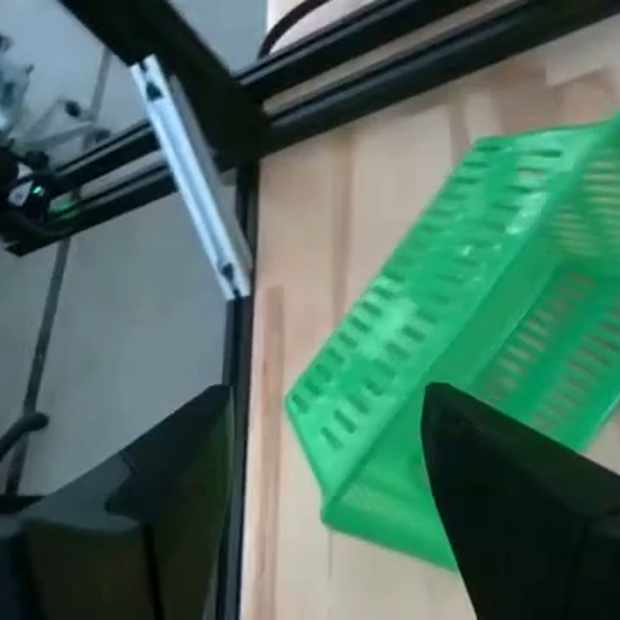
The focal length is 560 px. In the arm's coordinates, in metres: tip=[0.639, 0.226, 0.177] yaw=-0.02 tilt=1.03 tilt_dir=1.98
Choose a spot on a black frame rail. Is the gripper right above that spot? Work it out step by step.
Black frame rail: at (236, 104)
Spot straight below the gripper: (526, 526)
Gap right in the image ≈ -0.107 m
Gap up in the image ≈ 0.261 m
Image right, in the arm's axes = (cos(yaw), sin(yaw)) = (cos(-0.02), sin(-0.02)) = (1.000, -0.020)
Image up, in the arm's axes = (-sin(yaw), cos(yaw)) = (0.020, 1.000)
Move = gap right × image right + gap up × image up = -0.107 × (1.000, -0.020) + 0.261 × (0.020, 1.000) = (-0.102, 0.263) m
New position = tip + move = (0.639, 0.226) + (-0.102, 0.263) = (0.537, 0.489) m
Length of the move = √((-0.102)² + 0.263²) = 0.282 m
Lined up (within 0.02 m)? 0.282 ≥ 0.02, so no
